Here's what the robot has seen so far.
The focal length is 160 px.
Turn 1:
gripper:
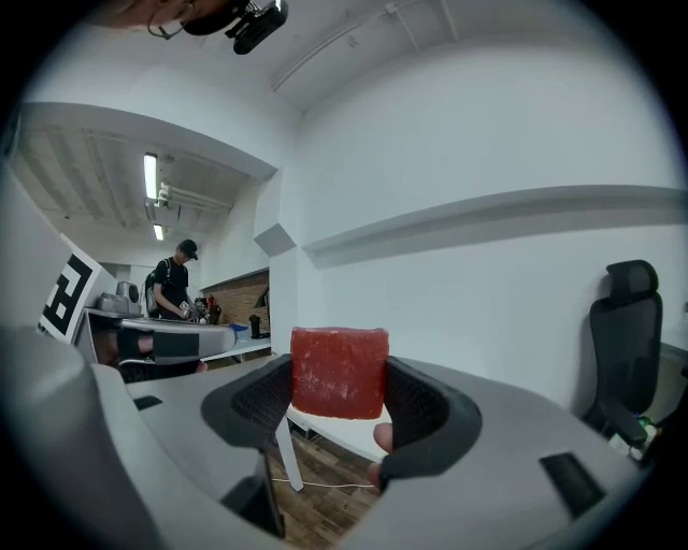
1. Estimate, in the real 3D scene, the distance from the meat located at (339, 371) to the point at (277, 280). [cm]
126cm
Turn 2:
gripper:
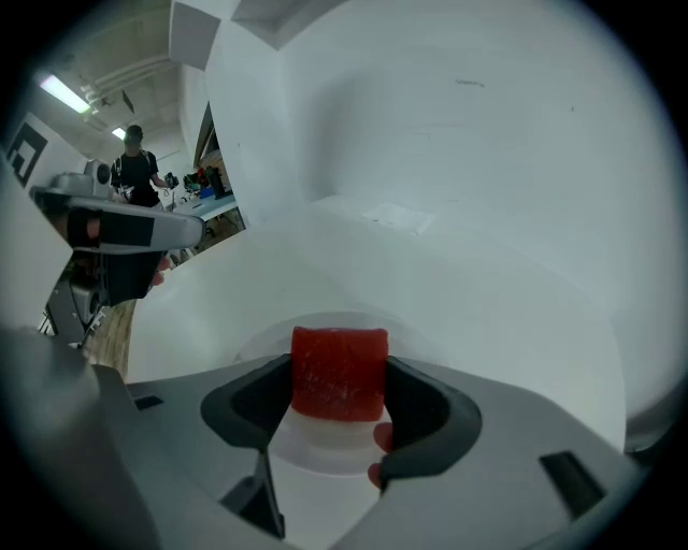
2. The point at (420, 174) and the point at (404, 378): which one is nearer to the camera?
the point at (404, 378)
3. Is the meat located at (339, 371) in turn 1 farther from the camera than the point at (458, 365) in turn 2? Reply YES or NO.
NO
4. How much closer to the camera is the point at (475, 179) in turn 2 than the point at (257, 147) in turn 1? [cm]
76cm
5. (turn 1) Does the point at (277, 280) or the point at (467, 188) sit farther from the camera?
the point at (277, 280)
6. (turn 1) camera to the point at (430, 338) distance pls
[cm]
73cm
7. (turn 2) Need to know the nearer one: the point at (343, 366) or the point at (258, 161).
the point at (343, 366)
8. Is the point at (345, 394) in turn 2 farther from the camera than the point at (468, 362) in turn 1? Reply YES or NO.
NO
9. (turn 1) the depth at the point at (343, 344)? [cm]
9cm
